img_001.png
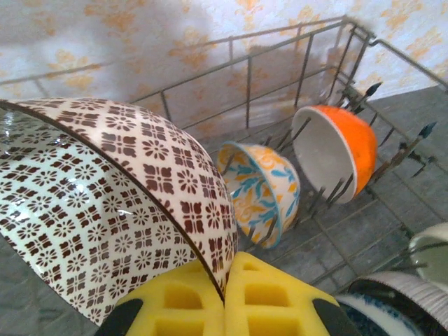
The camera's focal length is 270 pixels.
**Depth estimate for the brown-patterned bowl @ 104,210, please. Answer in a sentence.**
The depth is 14.3 centimetres.

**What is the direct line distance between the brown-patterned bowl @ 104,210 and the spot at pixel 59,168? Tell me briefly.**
About 3.1 centimetres apart.

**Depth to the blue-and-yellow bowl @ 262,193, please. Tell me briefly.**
Maybe 33.9 centimetres.

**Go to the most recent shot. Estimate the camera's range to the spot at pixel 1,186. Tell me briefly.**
Close to 11.8 centimetres.

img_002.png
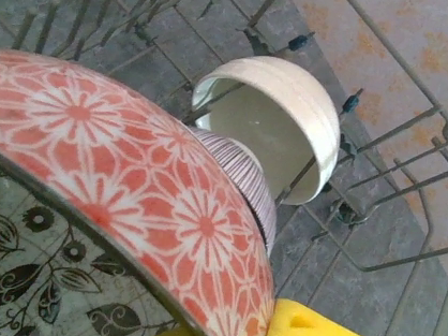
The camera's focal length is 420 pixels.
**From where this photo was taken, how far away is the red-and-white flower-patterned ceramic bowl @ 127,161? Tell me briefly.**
6.5 centimetres, roughly.

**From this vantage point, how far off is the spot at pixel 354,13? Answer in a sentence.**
Its depth is about 53.5 centimetres.

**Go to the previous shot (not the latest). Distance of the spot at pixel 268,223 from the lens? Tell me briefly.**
31.7 centimetres or so.

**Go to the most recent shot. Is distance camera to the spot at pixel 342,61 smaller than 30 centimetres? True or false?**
False.

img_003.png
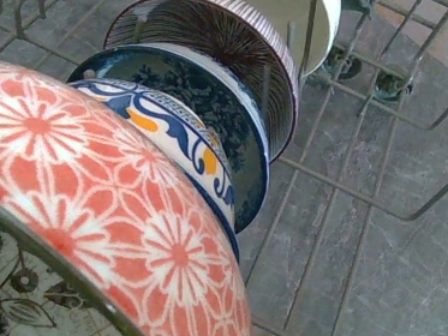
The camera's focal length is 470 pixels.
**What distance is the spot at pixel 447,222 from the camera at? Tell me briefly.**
Close to 34.9 centimetres.

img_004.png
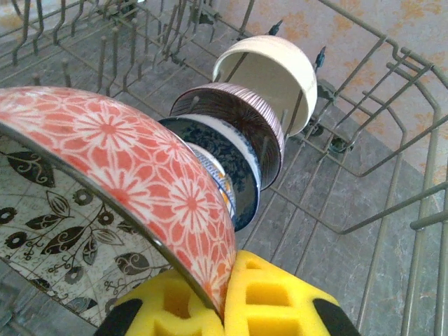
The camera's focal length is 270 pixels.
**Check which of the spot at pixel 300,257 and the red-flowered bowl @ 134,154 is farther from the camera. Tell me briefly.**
the spot at pixel 300,257

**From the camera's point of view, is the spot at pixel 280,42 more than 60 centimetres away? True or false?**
False.

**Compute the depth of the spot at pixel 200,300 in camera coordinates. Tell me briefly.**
About 6.3 centimetres.

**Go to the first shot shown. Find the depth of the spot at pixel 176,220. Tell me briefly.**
Close to 6.2 centimetres.

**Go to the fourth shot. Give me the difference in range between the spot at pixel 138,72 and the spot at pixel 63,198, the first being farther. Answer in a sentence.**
That's about 23.5 centimetres.

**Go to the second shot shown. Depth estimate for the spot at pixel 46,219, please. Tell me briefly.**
Somewhere near 14.1 centimetres.

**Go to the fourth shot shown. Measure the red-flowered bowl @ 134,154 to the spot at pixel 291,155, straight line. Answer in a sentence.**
It comes to 33.1 centimetres.

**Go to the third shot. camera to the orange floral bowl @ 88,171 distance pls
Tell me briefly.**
Maybe 6.7 centimetres.

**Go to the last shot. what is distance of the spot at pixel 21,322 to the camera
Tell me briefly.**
Roughly 21.6 centimetres.

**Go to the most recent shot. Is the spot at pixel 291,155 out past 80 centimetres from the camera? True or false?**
False.

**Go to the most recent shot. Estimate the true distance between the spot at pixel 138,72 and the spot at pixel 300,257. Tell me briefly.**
Estimated: 31.0 centimetres.

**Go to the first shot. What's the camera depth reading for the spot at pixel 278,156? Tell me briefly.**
Estimated at 27.3 centimetres.

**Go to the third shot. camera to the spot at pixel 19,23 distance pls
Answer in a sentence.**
The spot at pixel 19,23 sits about 37.6 centimetres away.

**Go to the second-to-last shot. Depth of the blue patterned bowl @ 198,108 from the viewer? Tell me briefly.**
About 20.9 centimetres.

